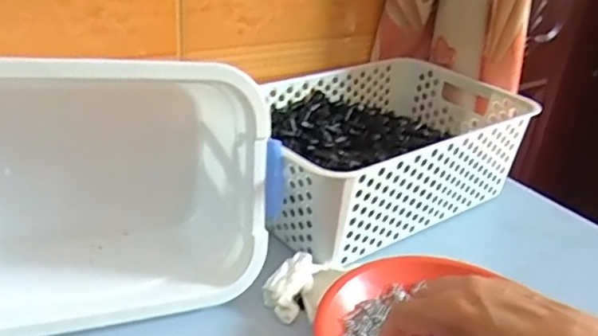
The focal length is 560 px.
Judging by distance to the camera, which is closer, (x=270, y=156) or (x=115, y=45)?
(x=270, y=156)

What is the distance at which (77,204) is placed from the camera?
49.9 cm

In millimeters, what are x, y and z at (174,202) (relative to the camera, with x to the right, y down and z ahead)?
(-118, 33, 527)

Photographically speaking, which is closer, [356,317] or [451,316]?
[451,316]

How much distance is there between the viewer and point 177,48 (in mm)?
553

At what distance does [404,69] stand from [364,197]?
0.969 ft

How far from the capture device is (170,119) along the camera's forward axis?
1.651 ft

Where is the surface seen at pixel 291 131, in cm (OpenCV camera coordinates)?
(-0.8, -3.8, 58.2)

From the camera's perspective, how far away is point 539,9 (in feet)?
3.836

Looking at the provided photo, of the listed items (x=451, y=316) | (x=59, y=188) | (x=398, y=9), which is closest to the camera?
(x=451, y=316)

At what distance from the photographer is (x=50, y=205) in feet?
1.609

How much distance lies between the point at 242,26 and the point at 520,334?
413 mm

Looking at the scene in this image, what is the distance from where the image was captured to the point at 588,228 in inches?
23.30

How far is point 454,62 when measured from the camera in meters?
0.685

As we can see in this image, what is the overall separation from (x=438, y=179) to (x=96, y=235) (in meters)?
0.323

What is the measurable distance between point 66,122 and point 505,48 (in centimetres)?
47.8

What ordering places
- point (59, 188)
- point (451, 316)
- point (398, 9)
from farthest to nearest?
point (398, 9)
point (59, 188)
point (451, 316)

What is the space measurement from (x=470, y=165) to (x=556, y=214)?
13.5cm

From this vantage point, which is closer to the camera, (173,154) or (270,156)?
(270,156)

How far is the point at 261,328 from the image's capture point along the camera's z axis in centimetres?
44.4

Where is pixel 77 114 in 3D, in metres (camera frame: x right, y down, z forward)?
(-0.190, -0.046, 0.481)

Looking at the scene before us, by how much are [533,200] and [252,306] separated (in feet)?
1.192

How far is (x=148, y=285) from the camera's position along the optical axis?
44.9 centimetres
